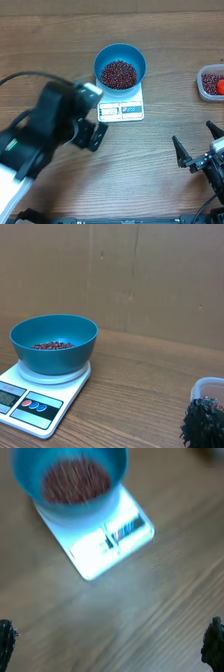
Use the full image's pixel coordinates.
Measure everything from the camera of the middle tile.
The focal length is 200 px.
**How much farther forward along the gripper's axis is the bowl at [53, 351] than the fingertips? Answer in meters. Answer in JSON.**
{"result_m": 0.209}

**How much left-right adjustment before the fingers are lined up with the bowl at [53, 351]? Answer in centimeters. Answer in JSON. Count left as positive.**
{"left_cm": 6.0}

